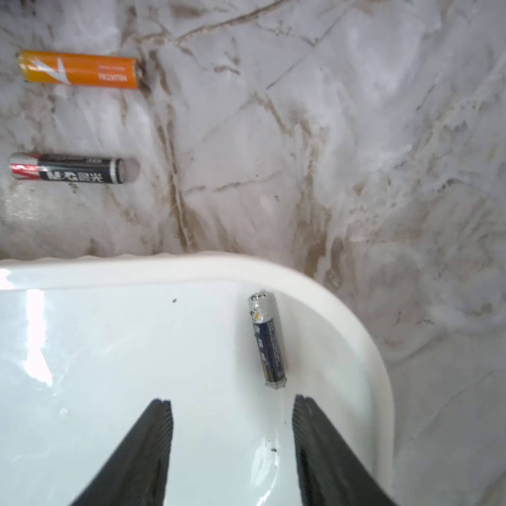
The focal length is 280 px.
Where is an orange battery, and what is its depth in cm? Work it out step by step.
Pixel: (44, 67)
Edges: (19, 65), (140, 74)
Size in pixels = sqrt((140 - 19)^2 + (74 - 65)^2) = 121 px
Actual size ≈ 4.5 cm
Depth = focal length * actual size / size in pixels = 280 * 4.5 / 121 = 10.4 cm
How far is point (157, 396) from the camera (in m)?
0.136
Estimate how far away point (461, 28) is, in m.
0.124
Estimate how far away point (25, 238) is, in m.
0.124
